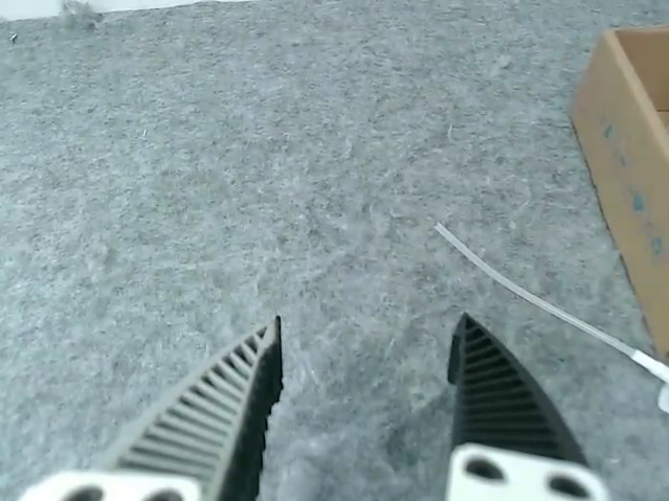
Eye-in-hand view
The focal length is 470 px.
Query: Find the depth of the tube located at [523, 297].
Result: 8.5 inches
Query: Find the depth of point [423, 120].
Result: 11.5 inches
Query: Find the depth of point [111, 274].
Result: 9.4 inches
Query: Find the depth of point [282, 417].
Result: 7.5 inches
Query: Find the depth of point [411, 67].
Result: 12.7 inches
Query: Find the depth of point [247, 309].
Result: 8.7 inches
